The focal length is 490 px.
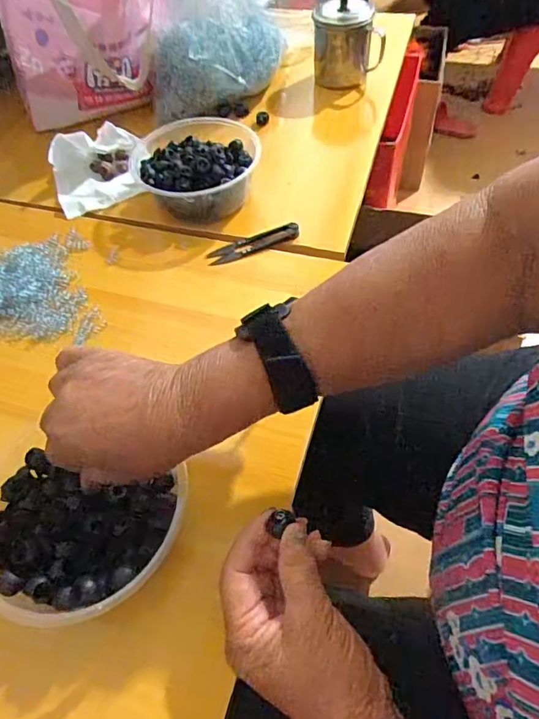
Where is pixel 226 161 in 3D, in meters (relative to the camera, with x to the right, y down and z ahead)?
(-0.046, -0.216, 0.532)

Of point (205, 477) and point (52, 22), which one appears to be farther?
point (52, 22)

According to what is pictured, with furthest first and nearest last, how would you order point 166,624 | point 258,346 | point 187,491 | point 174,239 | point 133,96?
1. point 133,96
2. point 174,239
3. point 187,491
4. point 166,624
5. point 258,346

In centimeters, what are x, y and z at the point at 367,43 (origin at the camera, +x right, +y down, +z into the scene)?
(13.4, -43.0, 66.4)

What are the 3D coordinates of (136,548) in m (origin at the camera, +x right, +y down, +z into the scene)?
(-0.085, 0.121, 0.313)

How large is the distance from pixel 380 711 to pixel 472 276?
231 millimetres

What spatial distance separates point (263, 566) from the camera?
1.025 ft

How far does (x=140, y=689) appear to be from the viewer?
306mm

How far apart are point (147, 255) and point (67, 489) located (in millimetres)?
276

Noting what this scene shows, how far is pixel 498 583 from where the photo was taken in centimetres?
25.6

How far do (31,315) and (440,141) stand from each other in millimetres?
1372

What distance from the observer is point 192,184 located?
20.14 inches

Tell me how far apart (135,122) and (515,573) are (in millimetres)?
713

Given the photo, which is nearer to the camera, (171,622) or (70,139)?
(171,622)

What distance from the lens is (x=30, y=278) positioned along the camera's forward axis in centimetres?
49.8

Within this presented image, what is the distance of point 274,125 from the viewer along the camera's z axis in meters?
0.69

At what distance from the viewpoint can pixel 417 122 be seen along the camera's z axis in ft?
3.89

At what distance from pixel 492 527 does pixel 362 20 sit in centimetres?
65.4

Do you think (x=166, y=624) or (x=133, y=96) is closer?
(x=166, y=624)

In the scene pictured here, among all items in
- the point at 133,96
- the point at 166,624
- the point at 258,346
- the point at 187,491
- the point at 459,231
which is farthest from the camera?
the point at 133,96

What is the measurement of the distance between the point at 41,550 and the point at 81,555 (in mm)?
26

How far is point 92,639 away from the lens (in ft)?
1.06

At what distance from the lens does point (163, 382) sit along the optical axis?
11.78 inches
